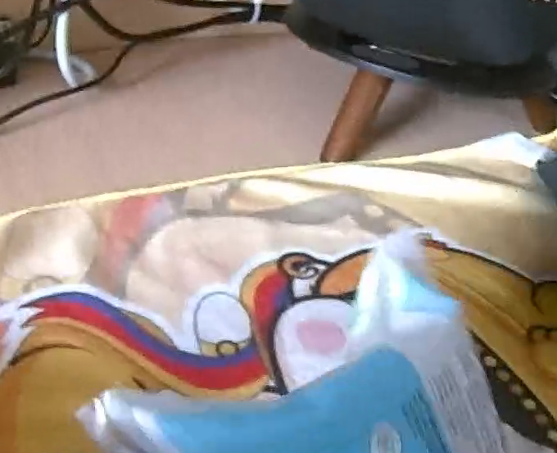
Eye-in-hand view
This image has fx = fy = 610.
camera to point (7,297) distance pls
I need it in metres. Use a full sentence. -> The depth of point (7,297) is 0.236 m.
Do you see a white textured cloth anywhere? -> no
Where in the image do you see a yellow cartoon-print cloth, and how far from the camera (in metres)? -> (140,242), 0.275 m
